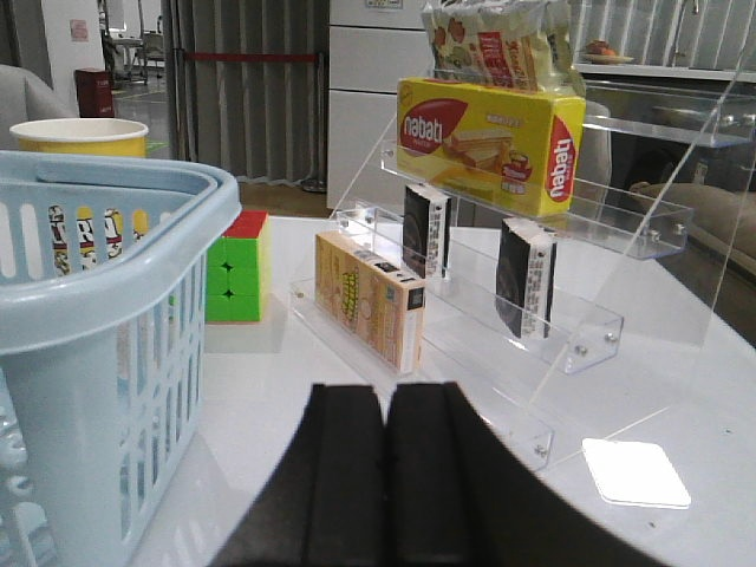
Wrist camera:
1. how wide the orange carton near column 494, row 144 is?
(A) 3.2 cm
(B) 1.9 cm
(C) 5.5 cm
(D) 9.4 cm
(D)
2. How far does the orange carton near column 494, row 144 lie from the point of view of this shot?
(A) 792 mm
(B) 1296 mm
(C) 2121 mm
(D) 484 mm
(D)
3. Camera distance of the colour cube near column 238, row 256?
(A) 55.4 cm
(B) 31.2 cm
(A)
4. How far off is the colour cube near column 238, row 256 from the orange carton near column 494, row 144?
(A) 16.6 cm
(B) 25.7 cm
(B)
